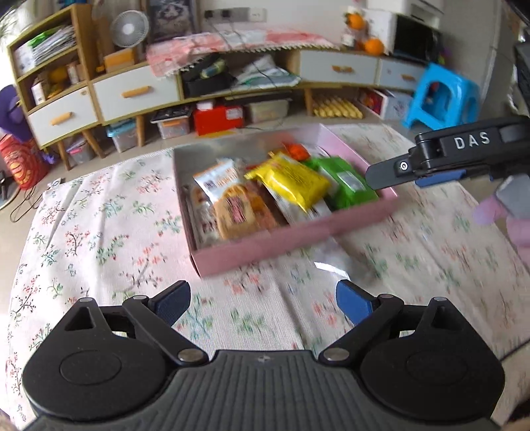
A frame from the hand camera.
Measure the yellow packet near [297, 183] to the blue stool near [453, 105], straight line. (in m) About 1.267 m apart.
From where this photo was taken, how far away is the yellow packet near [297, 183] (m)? 0.249 m, roughly.
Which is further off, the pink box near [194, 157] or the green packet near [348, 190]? The pink box is farther.
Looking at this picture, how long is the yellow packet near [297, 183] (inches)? About 3.0 in.
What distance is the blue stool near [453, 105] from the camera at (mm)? About 867 mm from the camera.
